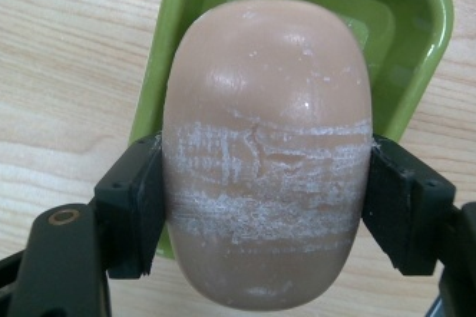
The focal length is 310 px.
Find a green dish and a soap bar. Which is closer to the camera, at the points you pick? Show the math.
Green dish: at (392, 5), depth ≈ 12.3 cm
Soap bar: at (267, 122), depth ≈ 6.9 cm
Depths: 6.9 < 12.3
Answer: soap bar
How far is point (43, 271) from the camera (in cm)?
5.2
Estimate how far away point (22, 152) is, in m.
0.148
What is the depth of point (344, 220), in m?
0.081
